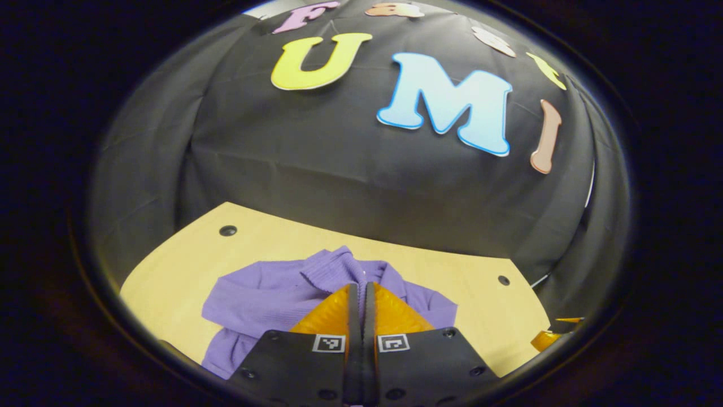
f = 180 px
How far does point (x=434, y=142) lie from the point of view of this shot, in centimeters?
43.8

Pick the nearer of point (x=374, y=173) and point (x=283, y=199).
point (x=374, y=173)

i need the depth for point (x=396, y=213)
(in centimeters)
53.4

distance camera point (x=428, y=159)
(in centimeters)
45.9

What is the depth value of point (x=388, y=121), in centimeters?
44.5

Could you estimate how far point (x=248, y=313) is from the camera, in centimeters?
20.6

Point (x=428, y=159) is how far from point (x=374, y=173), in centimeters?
16.0

